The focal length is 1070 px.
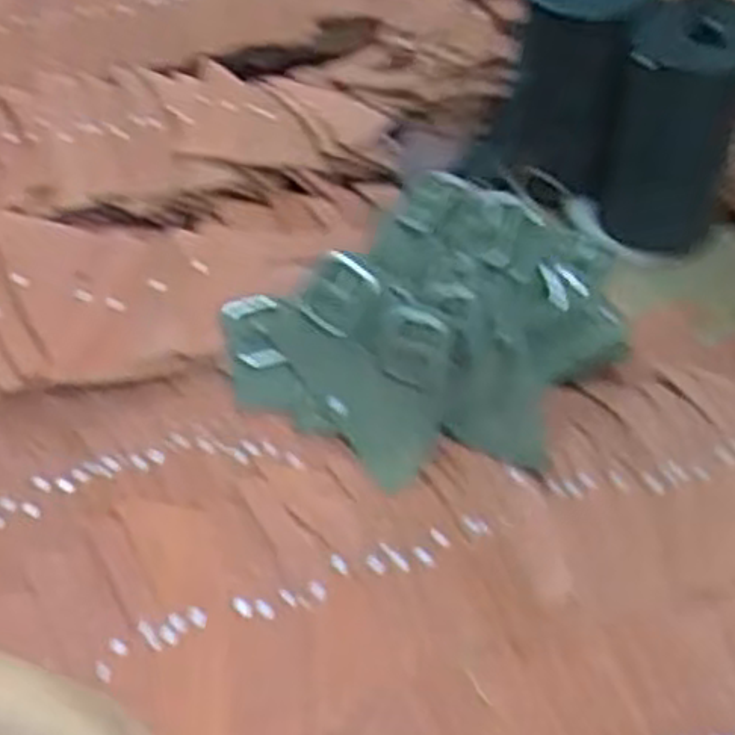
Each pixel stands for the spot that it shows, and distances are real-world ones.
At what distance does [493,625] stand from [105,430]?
0.907ft

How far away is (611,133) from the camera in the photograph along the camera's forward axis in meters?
0.83

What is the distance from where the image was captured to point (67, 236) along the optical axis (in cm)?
77.2

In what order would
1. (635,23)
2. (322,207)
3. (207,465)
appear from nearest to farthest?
(207,465) → (635,23) → (322,207)

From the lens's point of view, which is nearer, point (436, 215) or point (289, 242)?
point (436, 215)

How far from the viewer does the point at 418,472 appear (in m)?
0.69

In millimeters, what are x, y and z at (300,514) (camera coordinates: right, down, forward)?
(-41, 91, 656)

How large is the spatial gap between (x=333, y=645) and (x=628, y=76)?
46.5 cm

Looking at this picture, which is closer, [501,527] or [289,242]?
[501,527]

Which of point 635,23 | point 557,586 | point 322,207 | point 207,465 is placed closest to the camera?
point 557,586

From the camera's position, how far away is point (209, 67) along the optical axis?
37.25 inches

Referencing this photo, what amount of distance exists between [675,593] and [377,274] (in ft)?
0.90

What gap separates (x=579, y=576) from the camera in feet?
2.02

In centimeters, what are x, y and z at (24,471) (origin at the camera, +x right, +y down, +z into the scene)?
(-22.4, 6.8, 69.4)

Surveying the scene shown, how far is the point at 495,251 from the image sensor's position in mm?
686

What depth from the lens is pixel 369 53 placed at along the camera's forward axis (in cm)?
98.1

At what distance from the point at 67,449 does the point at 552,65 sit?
1.495ft

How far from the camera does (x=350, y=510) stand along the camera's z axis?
25.99 inches

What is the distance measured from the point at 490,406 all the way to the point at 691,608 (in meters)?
0.17

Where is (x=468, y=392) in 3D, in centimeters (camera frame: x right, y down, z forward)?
(6.3, 1.6, 67.7)

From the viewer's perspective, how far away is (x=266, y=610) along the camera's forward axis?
0.61 meters

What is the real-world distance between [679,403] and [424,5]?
488mm

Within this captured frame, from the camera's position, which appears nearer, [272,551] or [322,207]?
[272,551]
